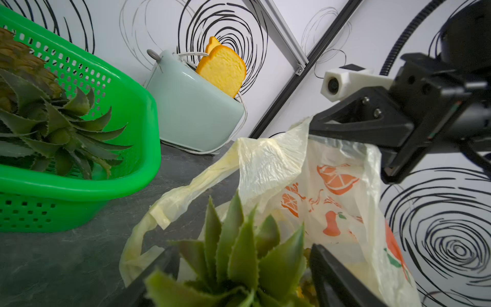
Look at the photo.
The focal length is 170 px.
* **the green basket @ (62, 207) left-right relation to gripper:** left
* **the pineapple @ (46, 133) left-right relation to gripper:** left
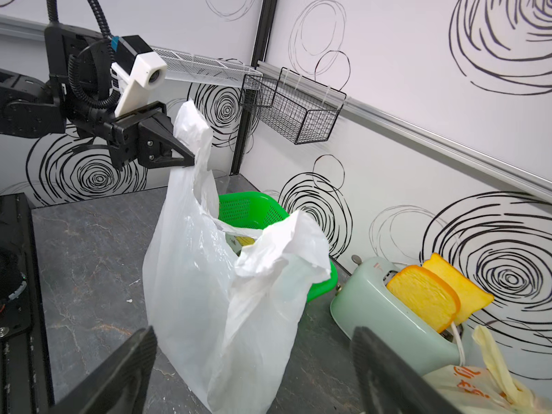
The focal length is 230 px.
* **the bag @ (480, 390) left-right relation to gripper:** right
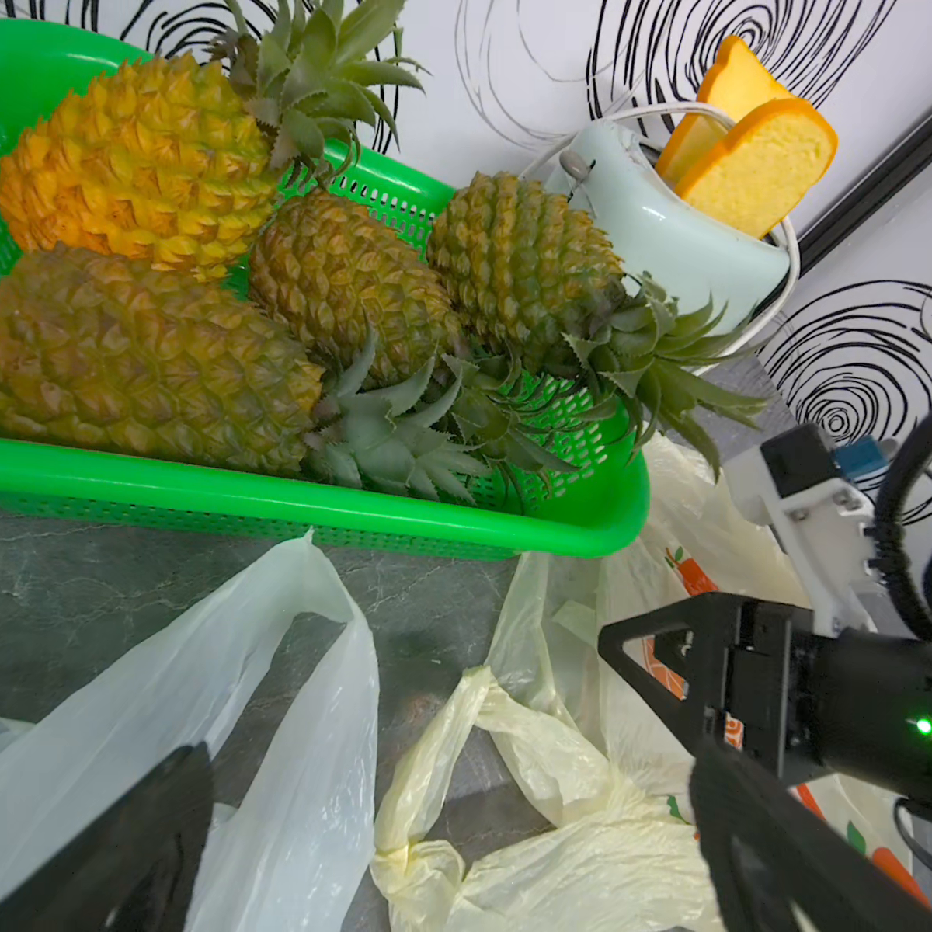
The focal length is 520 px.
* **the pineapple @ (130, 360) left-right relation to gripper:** left
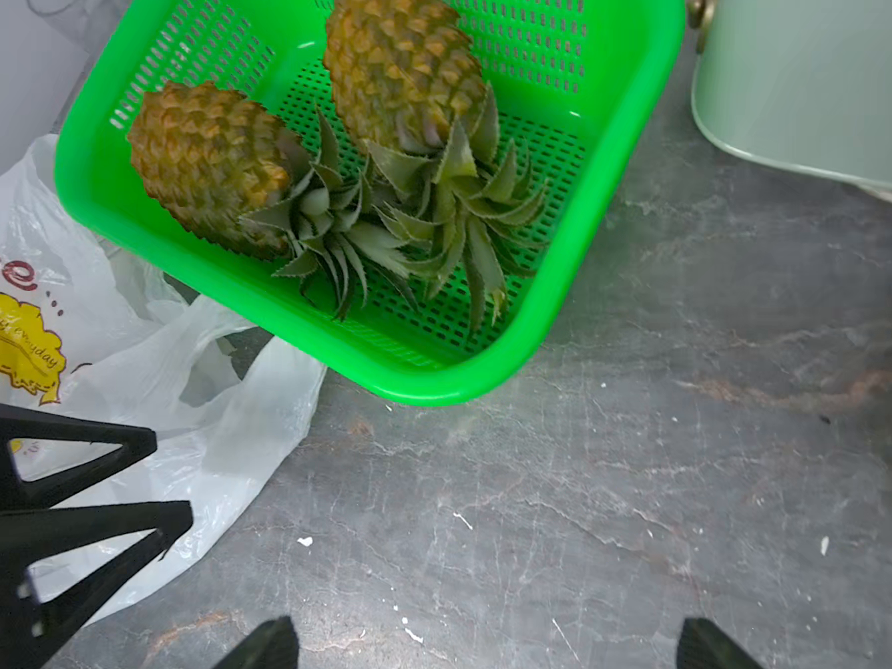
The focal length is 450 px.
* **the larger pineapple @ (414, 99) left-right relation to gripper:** left
